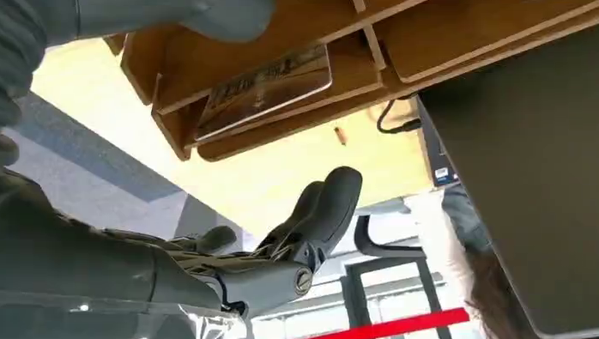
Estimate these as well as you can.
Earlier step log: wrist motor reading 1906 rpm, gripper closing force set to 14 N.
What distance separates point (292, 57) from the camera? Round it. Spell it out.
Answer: sixteen centimetres
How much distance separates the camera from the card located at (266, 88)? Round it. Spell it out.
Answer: fourteen centimetres
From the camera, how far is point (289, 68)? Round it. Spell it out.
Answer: fifteen centimetres
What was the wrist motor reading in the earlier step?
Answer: 1906 rpm
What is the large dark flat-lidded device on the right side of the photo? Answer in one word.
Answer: Laptop
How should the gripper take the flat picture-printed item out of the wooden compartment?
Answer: Pinch it gently by its edge and slide it straight out without bending it.
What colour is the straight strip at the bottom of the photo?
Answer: The strip is bright red.
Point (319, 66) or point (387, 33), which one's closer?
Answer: point (319, 66)
